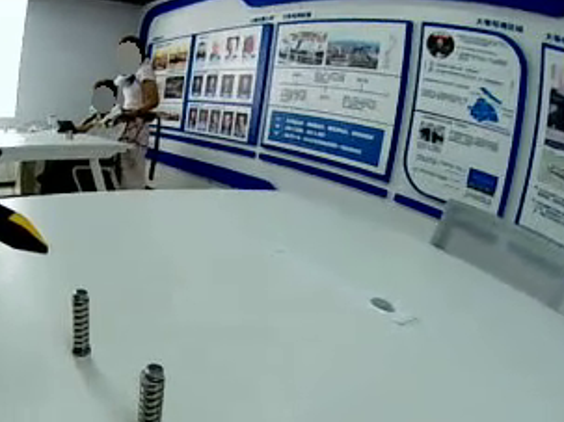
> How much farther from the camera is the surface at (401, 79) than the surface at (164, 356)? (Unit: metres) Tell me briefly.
1.9 meters.
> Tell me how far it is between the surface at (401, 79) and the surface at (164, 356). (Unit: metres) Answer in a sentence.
They're about 2.3 meters apart.
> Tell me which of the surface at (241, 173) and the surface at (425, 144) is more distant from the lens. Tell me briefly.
The surface at (241, 173), by depth.
